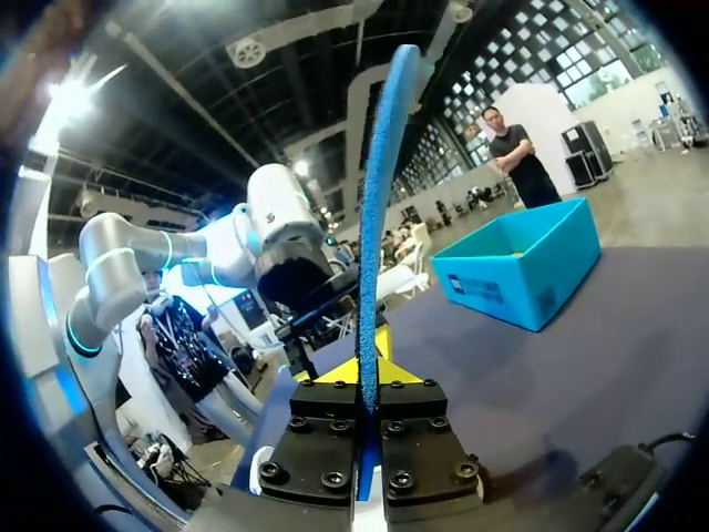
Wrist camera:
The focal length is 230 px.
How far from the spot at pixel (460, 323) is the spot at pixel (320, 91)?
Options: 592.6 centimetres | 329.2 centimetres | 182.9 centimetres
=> 592.6 centimetres
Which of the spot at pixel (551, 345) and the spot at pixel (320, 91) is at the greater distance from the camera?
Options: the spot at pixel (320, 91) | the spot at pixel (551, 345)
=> the spot at pixel (320, 91)
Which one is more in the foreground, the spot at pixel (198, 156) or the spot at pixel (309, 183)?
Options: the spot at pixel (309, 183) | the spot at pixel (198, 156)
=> the spot at pixel (198, 156)
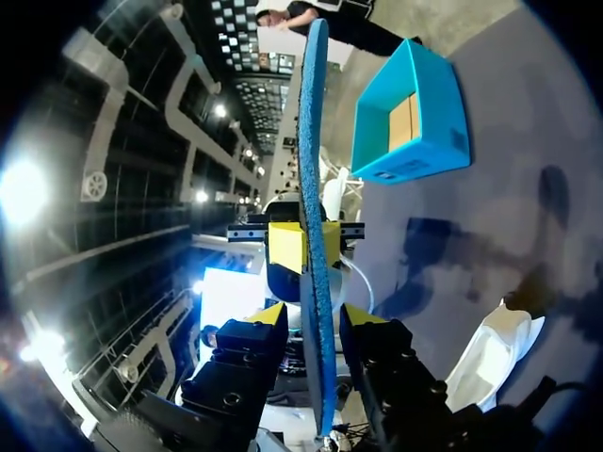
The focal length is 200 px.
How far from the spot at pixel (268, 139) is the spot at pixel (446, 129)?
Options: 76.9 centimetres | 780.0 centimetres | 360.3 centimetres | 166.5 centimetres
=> 780.0 centimetres
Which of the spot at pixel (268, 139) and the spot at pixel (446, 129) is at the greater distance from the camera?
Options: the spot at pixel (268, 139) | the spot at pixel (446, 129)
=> the spot at pixel (268, 139)
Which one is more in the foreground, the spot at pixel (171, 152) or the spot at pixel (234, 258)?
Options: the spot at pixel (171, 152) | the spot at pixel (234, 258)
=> the spot at pixel (171, 152)
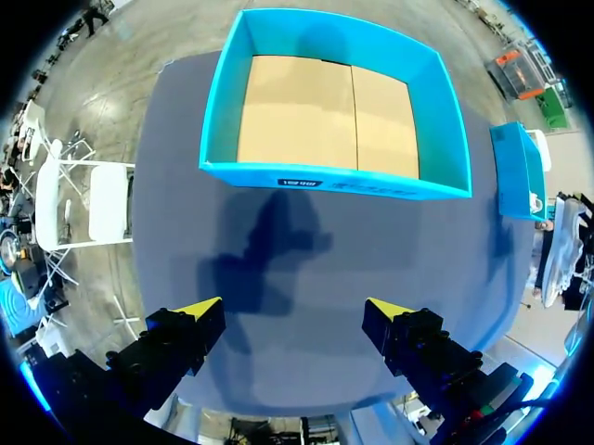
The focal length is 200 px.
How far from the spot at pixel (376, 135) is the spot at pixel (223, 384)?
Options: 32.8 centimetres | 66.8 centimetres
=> 66.8 centimetres
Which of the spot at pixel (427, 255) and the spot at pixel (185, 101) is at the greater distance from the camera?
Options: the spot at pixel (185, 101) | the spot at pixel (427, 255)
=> the spot at pixel (427, 255)
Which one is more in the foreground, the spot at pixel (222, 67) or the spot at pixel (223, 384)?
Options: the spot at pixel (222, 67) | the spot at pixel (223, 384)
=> the spot at pixel (222, 67)
